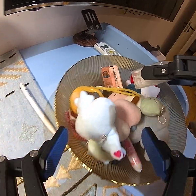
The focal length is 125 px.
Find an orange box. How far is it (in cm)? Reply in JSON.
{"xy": [111, 77], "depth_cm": 25.5}
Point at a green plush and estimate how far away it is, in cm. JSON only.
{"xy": [150, 107], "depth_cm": 20.9}
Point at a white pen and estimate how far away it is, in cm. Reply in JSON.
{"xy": [37, 106], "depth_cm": 22.0}
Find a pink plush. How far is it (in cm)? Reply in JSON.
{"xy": [128, 112], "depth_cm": 20.4}
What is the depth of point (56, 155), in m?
0.082
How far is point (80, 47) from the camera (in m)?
0.391
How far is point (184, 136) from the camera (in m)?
0.231
